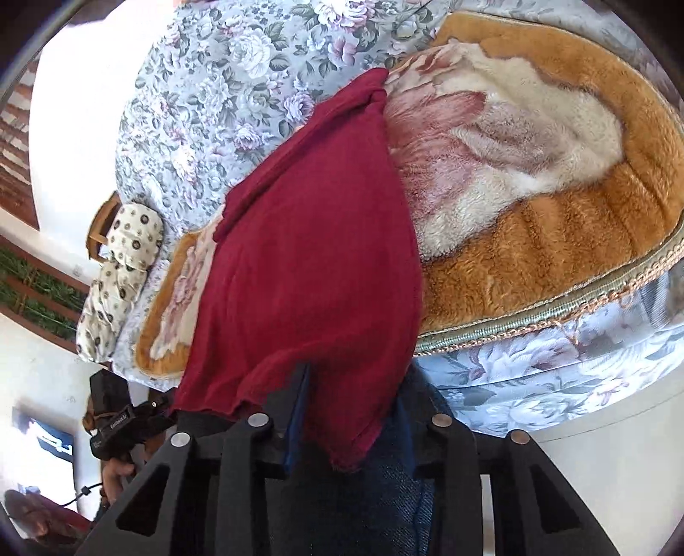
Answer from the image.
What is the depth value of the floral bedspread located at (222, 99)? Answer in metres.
Close to 0.442 meters.
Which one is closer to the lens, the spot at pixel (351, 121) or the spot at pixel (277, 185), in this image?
Looks like the spot at pixel (351, 121).
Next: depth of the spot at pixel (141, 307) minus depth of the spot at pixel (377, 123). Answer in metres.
Just about 0.464 meters.
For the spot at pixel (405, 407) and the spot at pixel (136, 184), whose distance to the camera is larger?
The spot at pixel (136, 184), by depth.
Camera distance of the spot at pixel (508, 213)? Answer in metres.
Looks like 0.110 meters.
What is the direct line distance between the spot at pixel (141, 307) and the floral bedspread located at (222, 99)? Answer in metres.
Somewhere around 0.658 meters.
